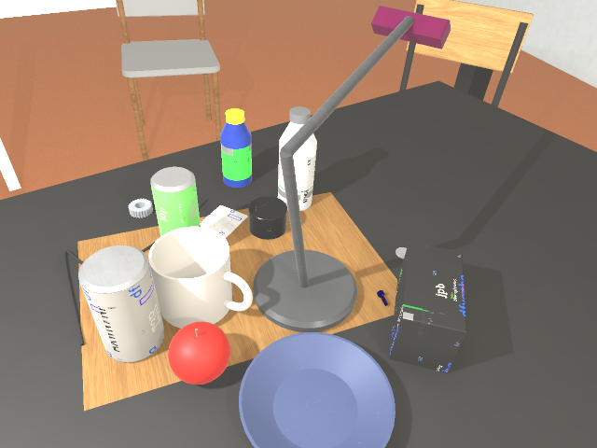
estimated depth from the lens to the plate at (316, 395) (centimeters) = 47
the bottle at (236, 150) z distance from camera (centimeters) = 71
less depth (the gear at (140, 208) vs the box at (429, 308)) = box
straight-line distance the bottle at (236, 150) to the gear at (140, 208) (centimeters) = 18
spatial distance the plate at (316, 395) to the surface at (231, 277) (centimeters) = 16
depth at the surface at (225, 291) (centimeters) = 52
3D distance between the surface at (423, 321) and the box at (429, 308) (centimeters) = 2
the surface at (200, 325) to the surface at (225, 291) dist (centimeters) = 7
